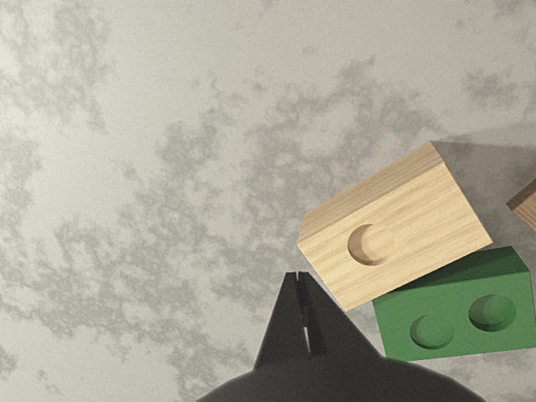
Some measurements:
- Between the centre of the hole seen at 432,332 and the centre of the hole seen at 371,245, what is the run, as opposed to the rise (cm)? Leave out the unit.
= 7.1
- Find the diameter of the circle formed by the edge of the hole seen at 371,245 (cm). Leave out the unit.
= 2.4
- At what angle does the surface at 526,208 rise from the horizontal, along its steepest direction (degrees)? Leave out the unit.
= 0
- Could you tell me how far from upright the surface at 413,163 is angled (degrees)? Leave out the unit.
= 0
